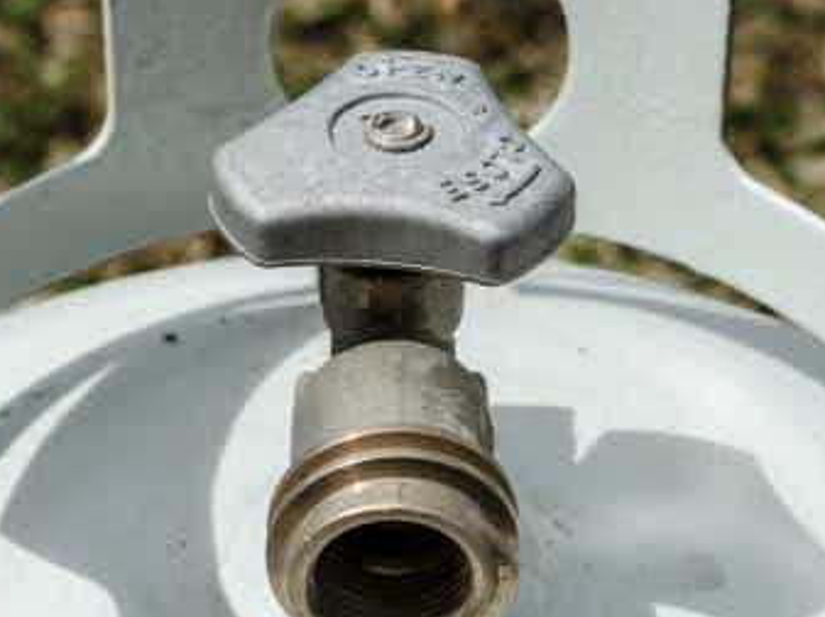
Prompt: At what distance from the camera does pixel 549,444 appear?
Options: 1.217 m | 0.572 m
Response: 0.572 m

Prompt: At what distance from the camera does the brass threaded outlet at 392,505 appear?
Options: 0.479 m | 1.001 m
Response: 0.479 m

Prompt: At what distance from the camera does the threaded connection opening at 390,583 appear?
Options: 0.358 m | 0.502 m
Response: 0.502 m

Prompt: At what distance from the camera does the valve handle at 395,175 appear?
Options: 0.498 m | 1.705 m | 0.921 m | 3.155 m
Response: 0.498 m

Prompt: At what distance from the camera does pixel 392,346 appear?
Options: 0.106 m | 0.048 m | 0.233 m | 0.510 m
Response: 0.510 m

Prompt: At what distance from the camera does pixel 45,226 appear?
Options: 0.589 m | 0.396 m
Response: 0.589 m

